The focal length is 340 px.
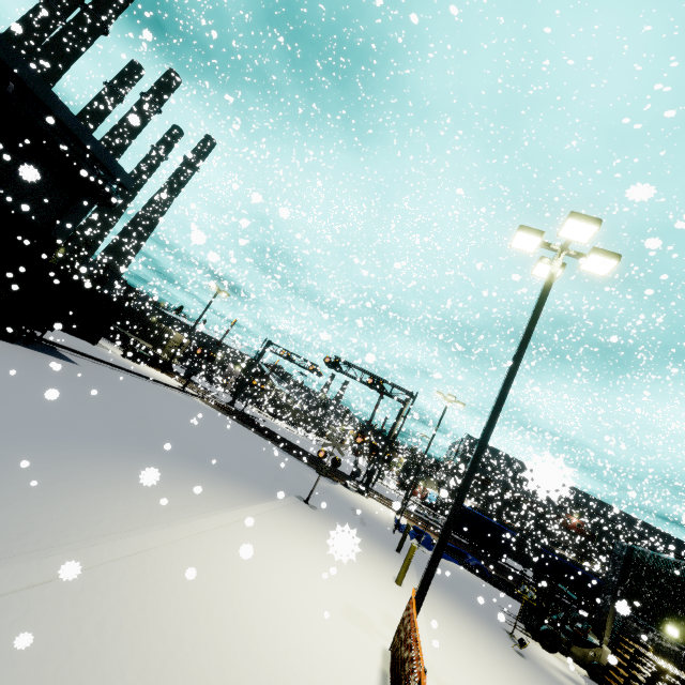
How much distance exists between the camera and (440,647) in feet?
26.4

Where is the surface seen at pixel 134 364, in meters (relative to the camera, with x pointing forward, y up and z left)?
(27.80, -1.78, 16.90)

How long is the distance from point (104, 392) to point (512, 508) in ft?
217

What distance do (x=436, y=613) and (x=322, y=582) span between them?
4.86 metres

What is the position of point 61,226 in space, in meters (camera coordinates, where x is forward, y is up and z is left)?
(20.11, 6.82, 16.50)

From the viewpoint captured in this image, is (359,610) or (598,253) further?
(598,253)

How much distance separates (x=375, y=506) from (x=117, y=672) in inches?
881

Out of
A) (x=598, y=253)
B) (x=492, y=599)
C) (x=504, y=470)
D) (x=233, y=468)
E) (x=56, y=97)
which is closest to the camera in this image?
(x=598, y=253)

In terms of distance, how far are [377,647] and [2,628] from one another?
566 centimetres

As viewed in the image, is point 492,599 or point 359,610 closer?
point 359,610

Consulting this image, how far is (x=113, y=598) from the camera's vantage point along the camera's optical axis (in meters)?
4.06

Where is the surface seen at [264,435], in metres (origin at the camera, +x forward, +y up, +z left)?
(30.08, -8.13, 6.81)

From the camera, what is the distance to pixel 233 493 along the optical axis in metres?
11.0

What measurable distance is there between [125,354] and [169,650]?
29.1 metres

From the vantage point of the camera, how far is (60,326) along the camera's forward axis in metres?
8.62

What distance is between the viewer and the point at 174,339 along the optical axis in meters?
35.0

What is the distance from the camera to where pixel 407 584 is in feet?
35.1

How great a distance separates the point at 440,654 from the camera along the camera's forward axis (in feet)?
25.2

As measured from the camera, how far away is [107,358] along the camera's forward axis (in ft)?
75.9

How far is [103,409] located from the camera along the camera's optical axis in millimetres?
12258

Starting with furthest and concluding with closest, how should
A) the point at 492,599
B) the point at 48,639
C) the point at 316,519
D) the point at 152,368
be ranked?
the point at 152,368, the point at 492,599, the point at 316,519, the point at 48,639

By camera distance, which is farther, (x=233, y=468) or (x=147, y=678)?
(x=233, y=468)

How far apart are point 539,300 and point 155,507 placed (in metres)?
10.1
